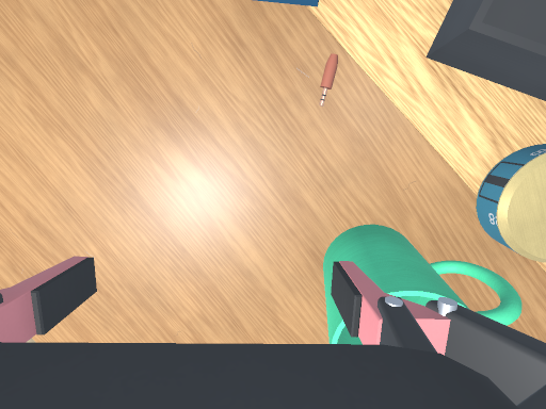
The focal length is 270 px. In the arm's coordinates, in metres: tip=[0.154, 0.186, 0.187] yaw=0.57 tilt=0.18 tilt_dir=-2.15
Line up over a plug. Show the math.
Plug: pixel (328, 76)
Spot straight below the gripper: (270, 195)
Error right in the image ≈ 0.044 m
Error up in the image ≈ 0.100 m
Image right, in the arm's axes = (cos(yaw), sin(yaw)) = (cos(0.57), sin(0.57)) = (0.842, 0.540)
Image up, in the arm's axes = (-sin(yaw), cos(yaw)) = (-0.540, 0.842)
Move = error right · image right + error up · image up = 0.044 · (0.842, 0.540) + 0.100 · (-0.540, 0.842) = (-0.017, 0.108) m
New position = tip + move = (0.154, 0.186) + (-0.017, 0.108) = (0.137, 0.294) m
Length of the move = √((-0.017)² + 0.108²) = 0.109 m
Lined up before the move (within 0.02 m)? 0.109 ≥ 0.02, so no
